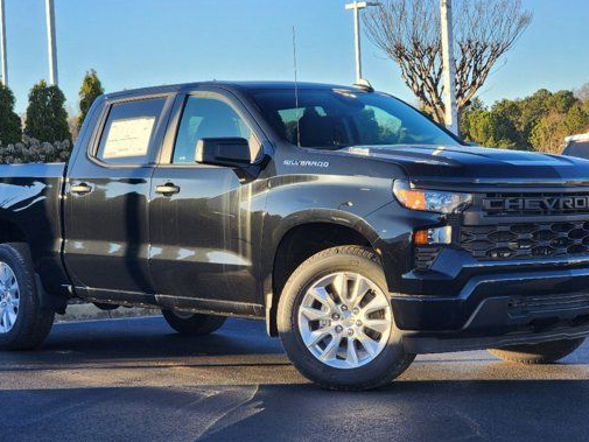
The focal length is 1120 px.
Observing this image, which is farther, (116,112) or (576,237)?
(116,112)

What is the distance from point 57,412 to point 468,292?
94.9 inches

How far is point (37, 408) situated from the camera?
645 cm

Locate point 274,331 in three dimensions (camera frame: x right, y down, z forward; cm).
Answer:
(-13, 71, 718)

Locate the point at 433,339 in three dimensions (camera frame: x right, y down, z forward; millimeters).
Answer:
(789, 677, 6369)

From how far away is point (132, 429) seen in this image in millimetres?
5812

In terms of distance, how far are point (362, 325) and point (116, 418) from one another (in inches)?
61.3

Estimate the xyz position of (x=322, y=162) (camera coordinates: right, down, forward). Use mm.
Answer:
(170, -354, 6789)

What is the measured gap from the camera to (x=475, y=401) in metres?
6.33

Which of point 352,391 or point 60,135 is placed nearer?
point 352,391

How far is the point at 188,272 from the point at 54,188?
1696mm

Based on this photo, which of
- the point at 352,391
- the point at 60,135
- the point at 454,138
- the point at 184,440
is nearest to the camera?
the point at 184,440

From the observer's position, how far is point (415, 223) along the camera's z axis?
633 cm

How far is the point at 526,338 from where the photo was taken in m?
6.58

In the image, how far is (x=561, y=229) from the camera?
21.8 ft

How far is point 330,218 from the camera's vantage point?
6.67 m

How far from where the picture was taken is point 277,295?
7.13 meters

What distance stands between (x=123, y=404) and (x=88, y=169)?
2413 mm

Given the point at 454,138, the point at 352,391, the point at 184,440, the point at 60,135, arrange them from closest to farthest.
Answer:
the point at 184,440
the point at 352,391
the point at 454,138
the point at 60,135

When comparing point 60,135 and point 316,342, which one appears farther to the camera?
point 60,135

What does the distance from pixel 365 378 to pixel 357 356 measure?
0.16 m

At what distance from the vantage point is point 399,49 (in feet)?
99.1

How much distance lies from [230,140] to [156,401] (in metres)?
1.69
